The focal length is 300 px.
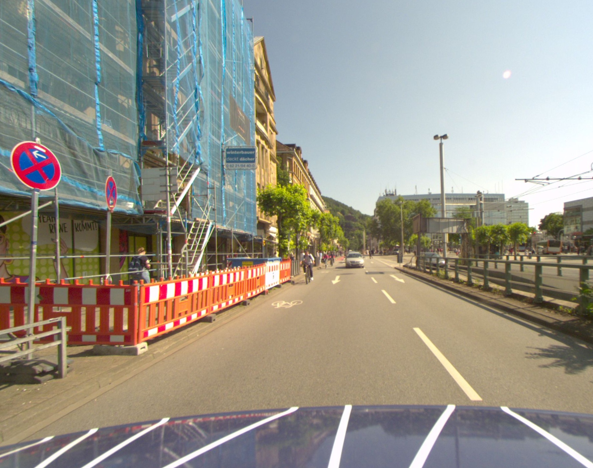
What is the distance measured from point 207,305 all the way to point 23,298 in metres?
2.86

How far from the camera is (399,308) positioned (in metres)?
7.77

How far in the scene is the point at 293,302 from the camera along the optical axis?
10.5 meters

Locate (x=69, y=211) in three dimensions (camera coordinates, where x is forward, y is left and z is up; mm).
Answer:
(7629, 4769, 443)

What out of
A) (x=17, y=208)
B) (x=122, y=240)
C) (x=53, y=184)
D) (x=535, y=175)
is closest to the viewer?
(x=53, y=184)

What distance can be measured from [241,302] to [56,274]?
5.19 m

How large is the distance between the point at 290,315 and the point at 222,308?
5.64ft

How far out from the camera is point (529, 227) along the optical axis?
121 ft

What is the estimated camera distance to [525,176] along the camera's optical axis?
15370mm

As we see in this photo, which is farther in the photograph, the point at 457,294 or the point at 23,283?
the point at 457,294

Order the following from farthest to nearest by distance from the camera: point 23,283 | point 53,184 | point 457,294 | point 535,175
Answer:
point 535,175 → point 457,294 → point 23,283 → point 53,184

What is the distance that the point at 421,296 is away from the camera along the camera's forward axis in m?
9.47

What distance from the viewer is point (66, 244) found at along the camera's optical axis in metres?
10.2

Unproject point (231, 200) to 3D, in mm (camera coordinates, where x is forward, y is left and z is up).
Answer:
(16468, 3086, 1662)

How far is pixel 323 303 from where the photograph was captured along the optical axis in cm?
978

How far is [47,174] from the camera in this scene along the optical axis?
4735 millimetres

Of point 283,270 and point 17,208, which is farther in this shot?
point 283,270

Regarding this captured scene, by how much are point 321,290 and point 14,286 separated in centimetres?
915

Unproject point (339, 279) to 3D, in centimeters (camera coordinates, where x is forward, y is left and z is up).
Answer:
(1819, -279, -276)

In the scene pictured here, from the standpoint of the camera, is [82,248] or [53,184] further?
[82,248]

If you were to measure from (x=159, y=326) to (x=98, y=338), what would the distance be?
1.86 metres

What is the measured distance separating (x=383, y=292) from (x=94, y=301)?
852 cm

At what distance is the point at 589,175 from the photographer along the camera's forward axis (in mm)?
14463
